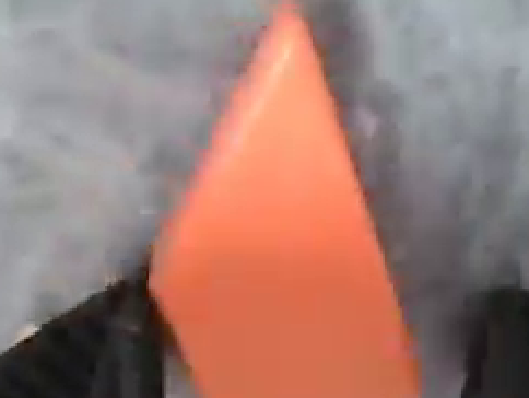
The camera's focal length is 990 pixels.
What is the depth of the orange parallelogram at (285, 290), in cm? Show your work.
Actual size ≈ 2.4 cm
Edge pixels: (170, 327), (383, 259)
Size in the image = √((383 − 170)² + (327 − 259)²) = 224 px
Distance from the camera = focal length × actual size ÷ size in the image = 990 × 2.4 ÷ 224 = 10.6 cm
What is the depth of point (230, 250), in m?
0.106
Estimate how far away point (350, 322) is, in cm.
10.8
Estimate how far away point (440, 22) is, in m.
0.105
